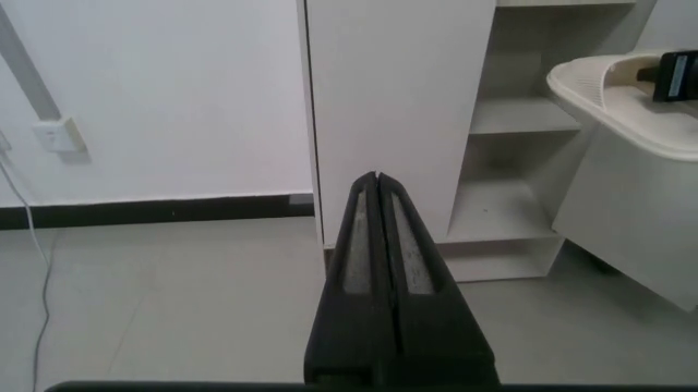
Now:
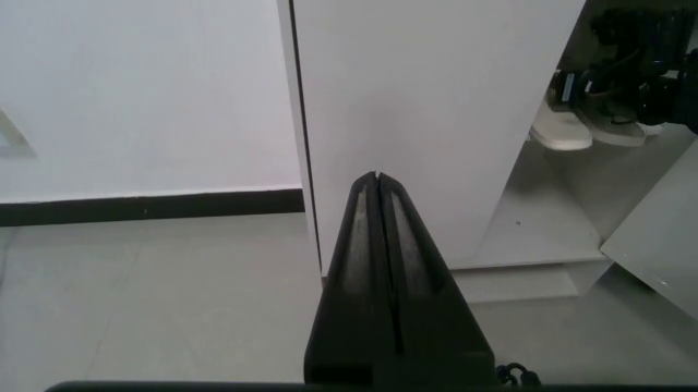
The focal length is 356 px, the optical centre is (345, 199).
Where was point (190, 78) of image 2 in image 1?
[223, 100]
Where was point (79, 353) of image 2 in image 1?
[119, 323]
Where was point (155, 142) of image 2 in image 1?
[190, 151]
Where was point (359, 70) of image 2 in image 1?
[351, 74]
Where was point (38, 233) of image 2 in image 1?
[83, 233]
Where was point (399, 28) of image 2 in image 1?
[375, 47]
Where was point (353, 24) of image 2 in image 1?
[347, 44]
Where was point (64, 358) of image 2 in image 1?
[107, 327]
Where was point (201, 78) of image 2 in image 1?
[231, 100]
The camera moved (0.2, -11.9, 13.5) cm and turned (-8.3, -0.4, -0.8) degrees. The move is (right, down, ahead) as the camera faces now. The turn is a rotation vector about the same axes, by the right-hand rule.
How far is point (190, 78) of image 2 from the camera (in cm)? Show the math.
Match in image 1: (223, 100)
Lens distortion: small
Corrected for the turn = (223, 100) rotated by (8.3, 0.4, 0.8) degrees = (221, 40)
Disparity in y = 40 - 78 = -38 px
Pixels from centre = 40 - 199 = -159 px
Depth = (focal length * move down - pixels from centre * move ahead) / disparity = (356 * (-11.9) - (-159) * 13.5) / (-38) = (-4236.4 - (-2146.5)) / (-38) = -2089.9 / (-38) = 55.0 cm
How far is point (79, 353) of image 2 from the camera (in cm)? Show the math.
Match in image 1: (119, 323)
Lens distortion: small
Corrected for the turn = (119, 323) rotated by (8.3, 0.4, 0.8) degrees = (130, 264)
Disparity in y = 264 - 353 = -89 px
Pixels from centre = 264 - 199 = 65 px
Depth = (focal length * move down - pixels from centre * move ahead) / disparity = (356 * (-11.9) - 65 * 13.5) / (-89) = (-4236.4 - 877.5) / (-89) = -5113.9 / (-89) = 57.5 cm
